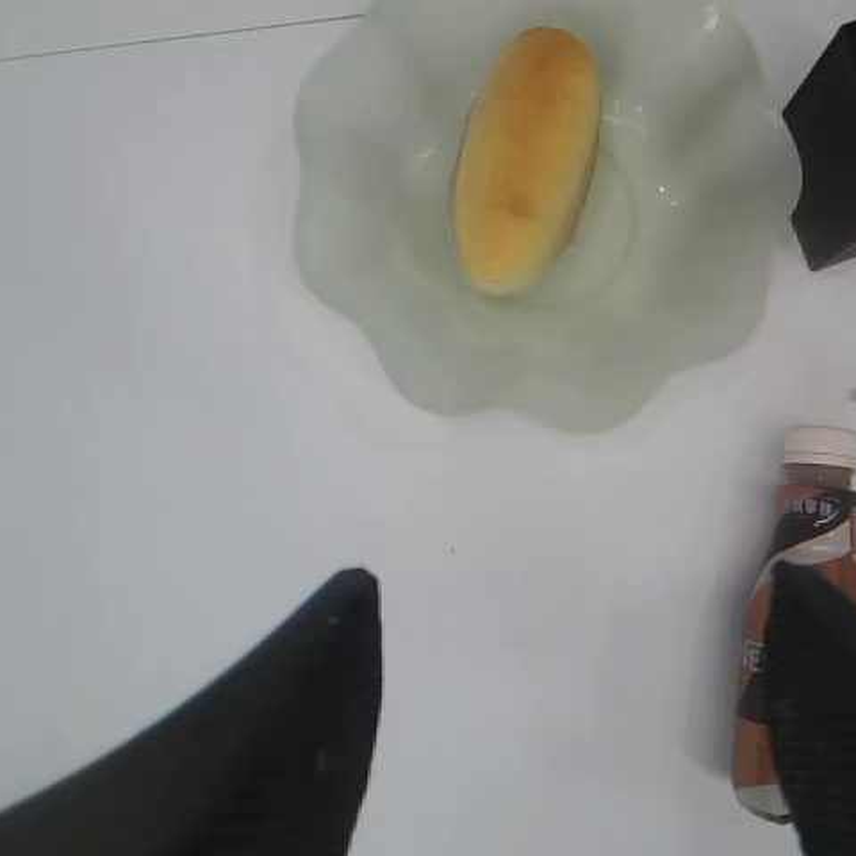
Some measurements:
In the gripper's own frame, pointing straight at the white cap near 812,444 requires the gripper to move down.
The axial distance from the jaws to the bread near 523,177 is 27 centimeters.
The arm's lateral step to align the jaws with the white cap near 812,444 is 11 centimeters to the right.
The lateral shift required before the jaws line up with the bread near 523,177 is 2 centimeters to the left.
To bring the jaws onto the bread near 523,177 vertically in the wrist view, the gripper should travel 3 centimeters up.
